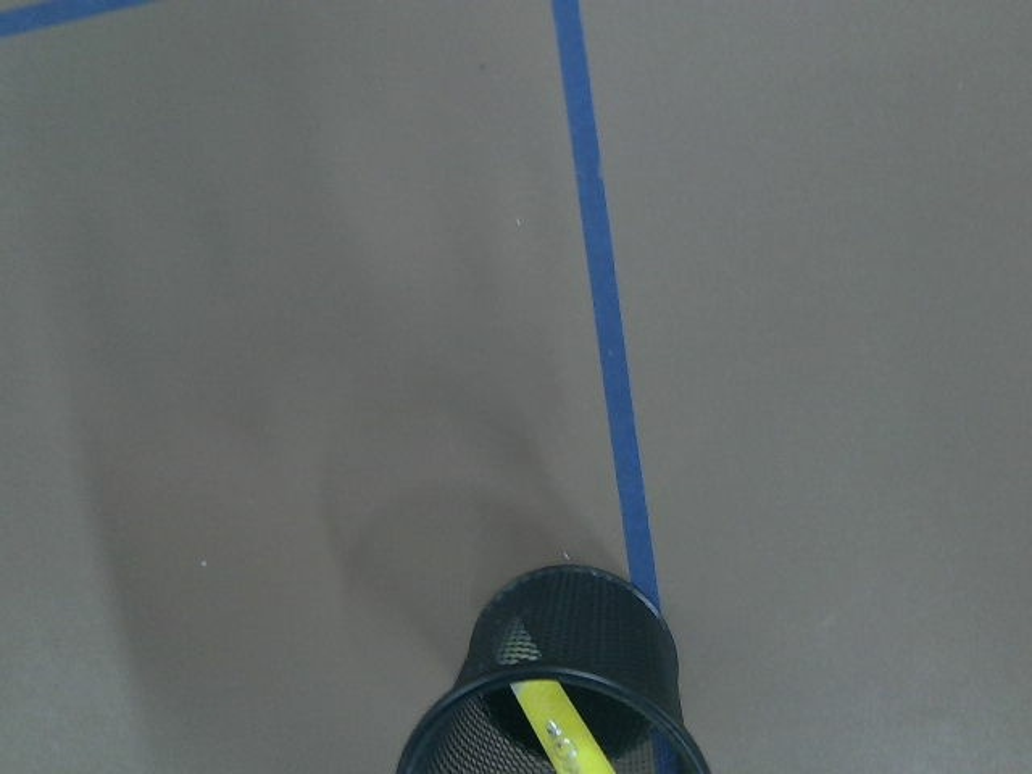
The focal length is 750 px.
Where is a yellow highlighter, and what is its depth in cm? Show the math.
Location: (571, 749)
Edge pixels: (540, 742), (580, 718)
Span in pixels = √((580 - 540)² + (742 - 718)²) = 47 px
Real span ≈ 1.6 cm
Depth = focal length × real span / span in pixels = 750 × 1.6 / 47 = 25.5 cm
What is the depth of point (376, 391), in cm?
30.0
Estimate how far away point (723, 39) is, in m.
0.272
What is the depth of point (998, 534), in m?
0.277
